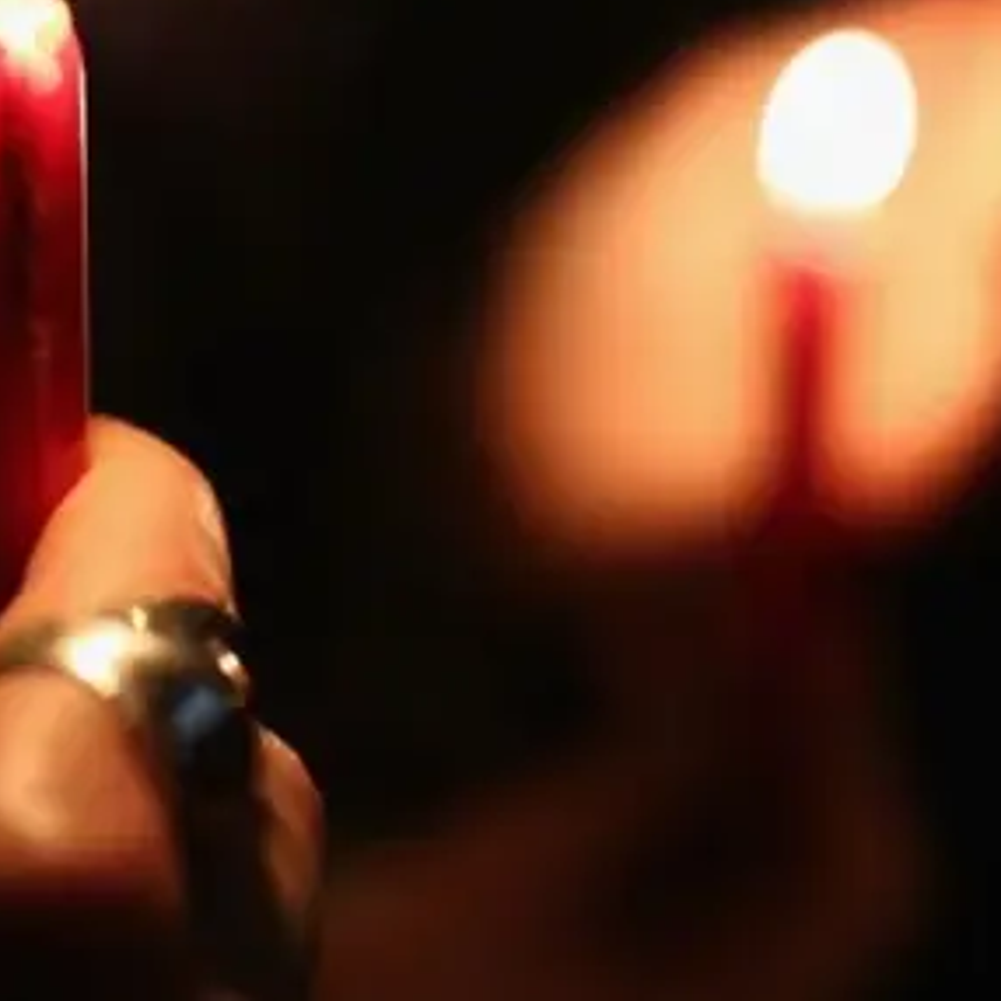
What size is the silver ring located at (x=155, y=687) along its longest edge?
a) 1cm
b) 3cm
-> b)
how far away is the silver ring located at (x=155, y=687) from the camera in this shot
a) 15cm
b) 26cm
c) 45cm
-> c)
